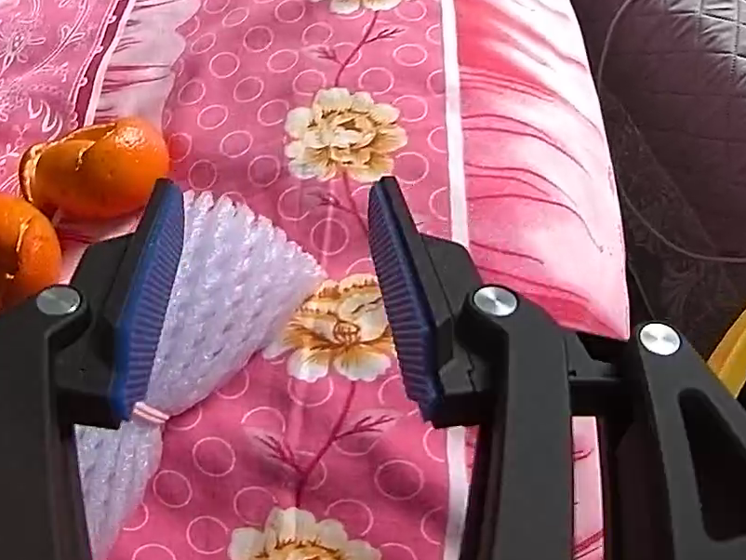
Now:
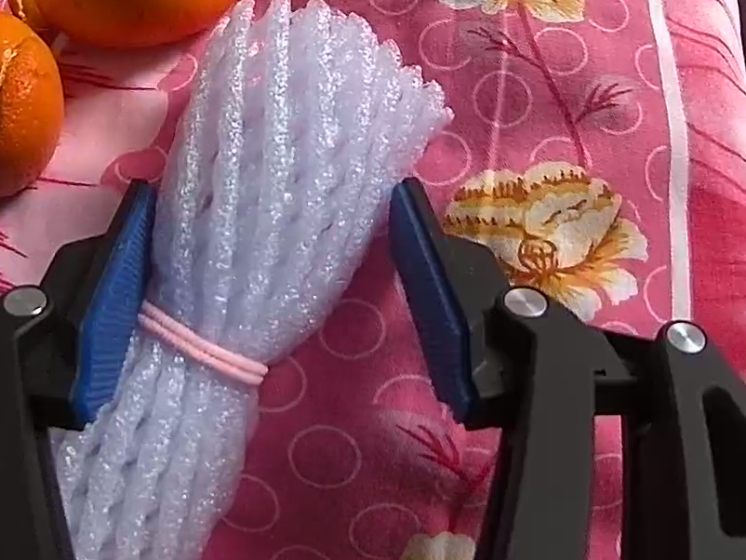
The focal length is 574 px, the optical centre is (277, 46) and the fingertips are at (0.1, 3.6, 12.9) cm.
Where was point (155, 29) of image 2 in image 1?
[114, 206]
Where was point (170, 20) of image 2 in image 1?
[122, 201]
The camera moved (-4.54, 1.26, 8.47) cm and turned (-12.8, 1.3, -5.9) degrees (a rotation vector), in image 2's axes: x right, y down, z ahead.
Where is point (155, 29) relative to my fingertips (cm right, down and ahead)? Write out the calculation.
Same point in image 1: (114, 206)
Lens distortion: too large to triangulate
Depth by eye ~ 15.2 cm
Right of the camera = (x - centre x) * depth / focal length = (155 - 277) * 15.2 / 574 = -3.2 cm
Down from the camera = (y - centre y) * depth / focal length = (29 - 46) * 15.2 / 574 = -0.5 cm
From the fingertips = (right, down, depth) - fingertips = (-3.2, -0.5, 15.2) - (0.1, 3.6, 12.9) = (-3.3, -4.1, 2.3) cm
Is that point where the fingertips would close? no
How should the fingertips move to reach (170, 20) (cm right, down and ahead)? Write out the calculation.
Same point in image 1: (122, 201)
Lens distortion: too large to triangulate
Depth by eye ~ 15.2 cm
Right of the camera = (x - centre x) * depth / focal length = (170 - 277) * 15.2 / 574 = -2.8 cm
Down from the camera = (y - centre y) * depth / focal length = (20 - 46) * 15.2 / 574 = -0.7 cm
From the fingertips = (right, down, depth) - fingertips = (-2.8, -0.7, 15.2) - (0.1, 3.6, 12.9) = (-2.9, -4.3, 2.3) cm
Is that point where the fingertips would close? no
